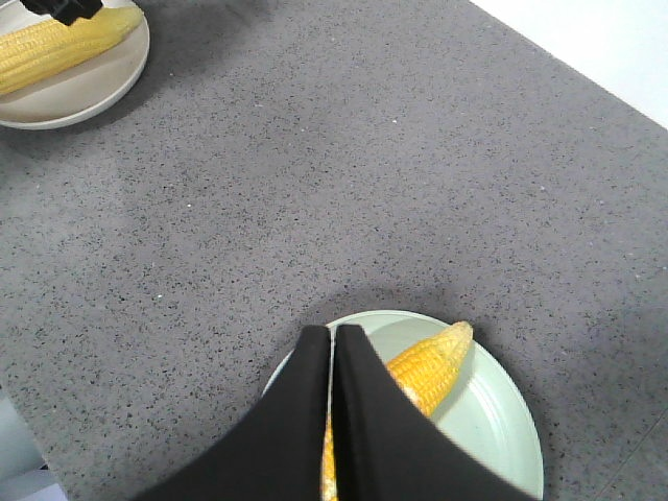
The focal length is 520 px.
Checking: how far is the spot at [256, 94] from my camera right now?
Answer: About 21 inches.
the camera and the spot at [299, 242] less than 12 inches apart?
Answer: No.
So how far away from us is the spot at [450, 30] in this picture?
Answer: About 22 inches.
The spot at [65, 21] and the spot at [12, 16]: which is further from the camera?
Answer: The spot at [12, 16].
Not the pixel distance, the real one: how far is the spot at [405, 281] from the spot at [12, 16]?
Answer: About 20 inches.
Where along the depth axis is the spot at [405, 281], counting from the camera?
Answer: About 17 inches.
